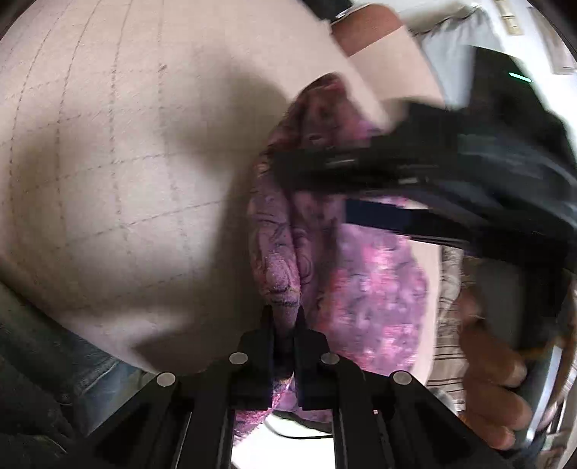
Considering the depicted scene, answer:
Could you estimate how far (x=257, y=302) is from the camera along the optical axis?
0.155m

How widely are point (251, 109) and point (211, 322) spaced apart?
0.541 feet

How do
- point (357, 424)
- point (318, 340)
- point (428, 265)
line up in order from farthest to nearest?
point (428, 265)
point (318, 340)
point (357, 424)

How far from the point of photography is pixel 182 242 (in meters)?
0.123

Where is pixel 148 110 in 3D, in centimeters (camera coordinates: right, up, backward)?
(-8.5, 7.8, -11.0)

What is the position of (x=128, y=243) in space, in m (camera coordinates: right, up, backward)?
(-0.082, -0.003, -0.100)

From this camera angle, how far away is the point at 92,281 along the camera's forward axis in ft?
0.274

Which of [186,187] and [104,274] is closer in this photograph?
[104,274]

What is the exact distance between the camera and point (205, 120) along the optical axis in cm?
14.1

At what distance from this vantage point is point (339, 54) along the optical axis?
0.416m

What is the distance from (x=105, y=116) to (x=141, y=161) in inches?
1.55

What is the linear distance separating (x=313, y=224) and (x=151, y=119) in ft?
0.445

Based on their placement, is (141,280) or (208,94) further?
(208,94)

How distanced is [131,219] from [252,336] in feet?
0.282

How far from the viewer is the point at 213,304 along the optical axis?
132 mm

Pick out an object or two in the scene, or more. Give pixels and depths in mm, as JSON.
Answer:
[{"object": "purple floral cloth", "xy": [347, 276], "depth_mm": 196}]

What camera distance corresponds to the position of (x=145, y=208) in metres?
0.109

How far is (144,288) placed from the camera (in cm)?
10.5
